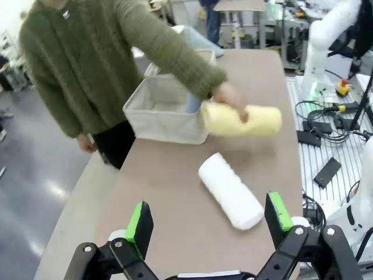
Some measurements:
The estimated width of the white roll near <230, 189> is 8 cm.
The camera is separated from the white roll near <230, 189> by 52 cm.
